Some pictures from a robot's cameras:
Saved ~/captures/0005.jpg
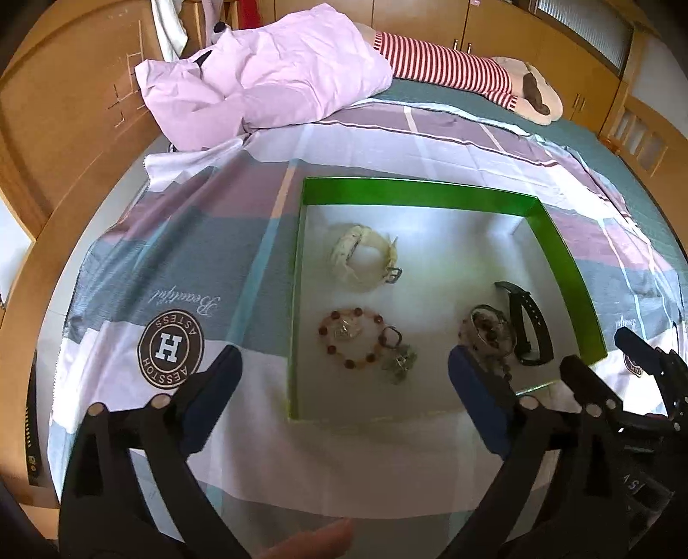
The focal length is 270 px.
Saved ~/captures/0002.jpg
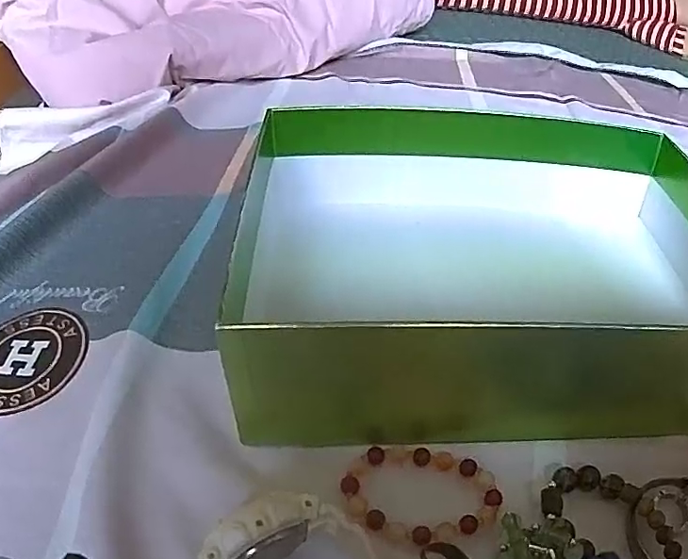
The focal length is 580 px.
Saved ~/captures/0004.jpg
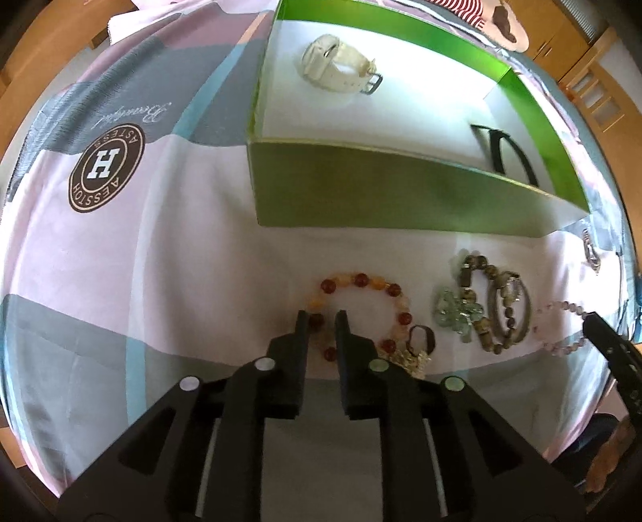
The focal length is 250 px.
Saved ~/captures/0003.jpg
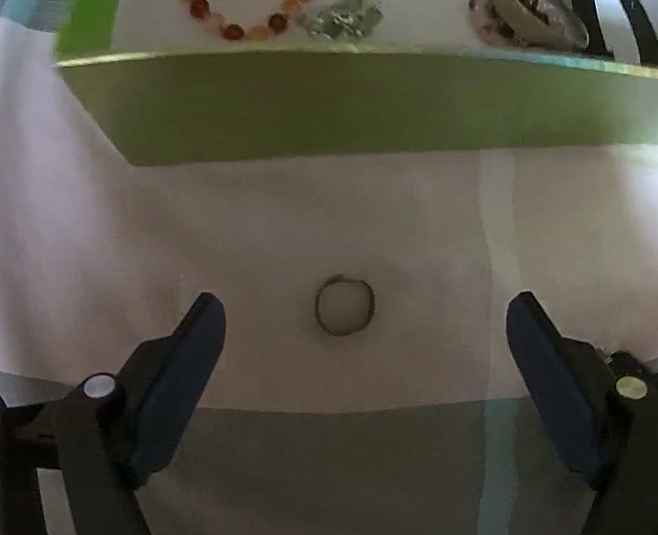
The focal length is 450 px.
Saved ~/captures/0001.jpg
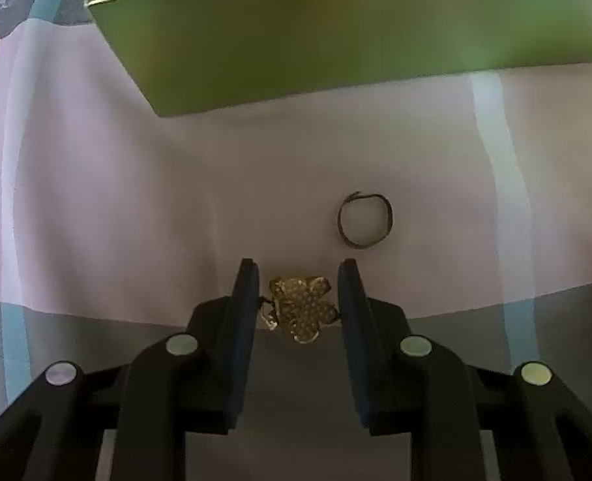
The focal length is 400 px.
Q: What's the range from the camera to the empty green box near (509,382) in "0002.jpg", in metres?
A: About 0.22m.
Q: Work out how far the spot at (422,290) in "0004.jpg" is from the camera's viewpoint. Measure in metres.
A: About 0.14m.
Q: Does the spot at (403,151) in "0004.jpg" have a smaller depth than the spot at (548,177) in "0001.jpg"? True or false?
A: True.
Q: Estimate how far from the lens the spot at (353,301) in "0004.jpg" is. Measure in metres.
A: About 0.13m.
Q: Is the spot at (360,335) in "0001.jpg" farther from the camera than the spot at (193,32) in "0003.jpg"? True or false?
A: False.
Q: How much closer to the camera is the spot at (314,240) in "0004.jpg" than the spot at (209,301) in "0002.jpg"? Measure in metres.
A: 0.18m.
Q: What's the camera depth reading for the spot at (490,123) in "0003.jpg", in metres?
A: About 0.13m.
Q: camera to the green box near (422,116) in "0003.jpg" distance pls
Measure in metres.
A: About 0.12m.
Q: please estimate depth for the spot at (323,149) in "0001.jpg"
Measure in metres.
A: About 0.15m.
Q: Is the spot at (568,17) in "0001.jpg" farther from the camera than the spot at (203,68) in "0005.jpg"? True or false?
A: False.
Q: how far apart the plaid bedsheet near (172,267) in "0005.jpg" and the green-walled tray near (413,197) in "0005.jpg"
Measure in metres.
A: About 0.27m.
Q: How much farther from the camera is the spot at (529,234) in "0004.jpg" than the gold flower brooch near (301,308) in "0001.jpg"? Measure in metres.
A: 0.04m.
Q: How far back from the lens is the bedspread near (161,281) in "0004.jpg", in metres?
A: About 0.12m.
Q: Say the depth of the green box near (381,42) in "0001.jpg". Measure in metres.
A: About 0.12m.
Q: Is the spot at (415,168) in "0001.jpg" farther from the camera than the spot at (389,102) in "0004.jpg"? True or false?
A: False.
